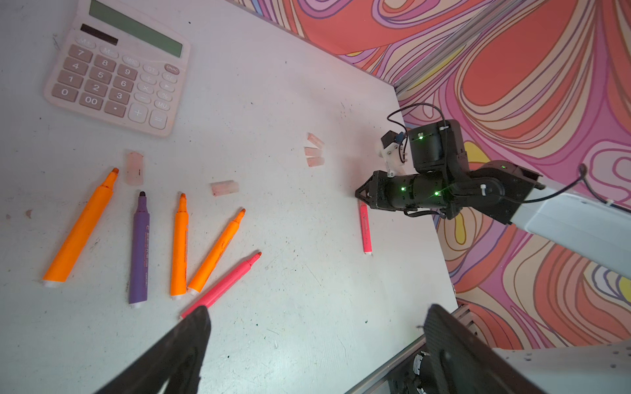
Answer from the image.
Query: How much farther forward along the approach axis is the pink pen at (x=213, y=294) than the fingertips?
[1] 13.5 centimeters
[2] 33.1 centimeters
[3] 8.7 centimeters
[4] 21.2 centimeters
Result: [1]
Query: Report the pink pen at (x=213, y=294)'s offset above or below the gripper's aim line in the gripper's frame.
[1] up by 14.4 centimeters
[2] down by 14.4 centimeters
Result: [2]
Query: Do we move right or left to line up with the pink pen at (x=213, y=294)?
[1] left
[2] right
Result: [1]
